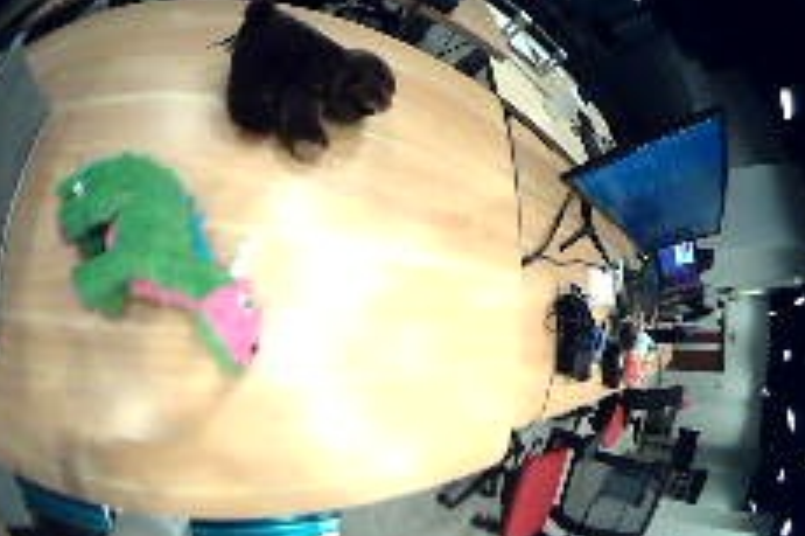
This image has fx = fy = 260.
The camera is twenty-eight centimetres above the work surface.
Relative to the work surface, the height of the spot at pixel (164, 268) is five centimetres.
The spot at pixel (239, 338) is five centimetres above the work surface.
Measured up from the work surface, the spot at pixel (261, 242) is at zero centimetres.
